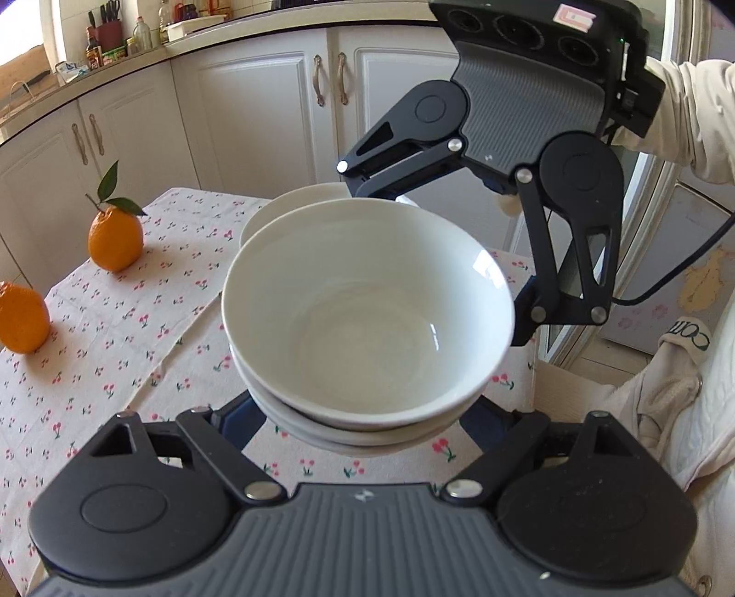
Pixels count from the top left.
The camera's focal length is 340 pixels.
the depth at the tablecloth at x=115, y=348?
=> The depth is 27.0 cm.
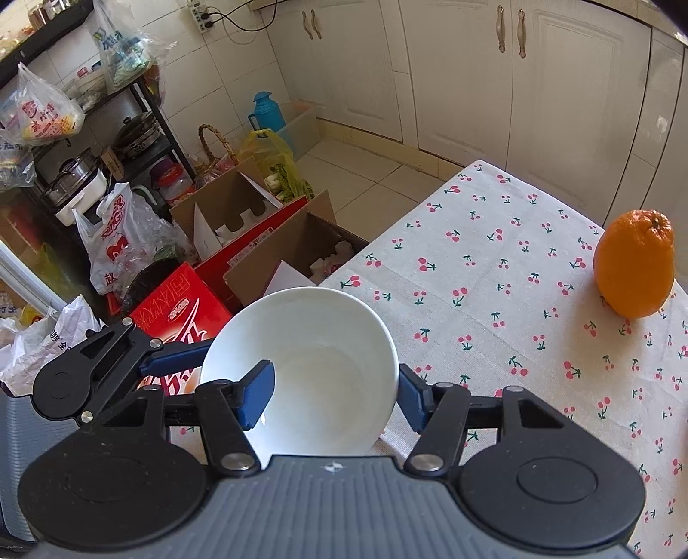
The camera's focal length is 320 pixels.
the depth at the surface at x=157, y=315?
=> The depth is 51.5 cm.
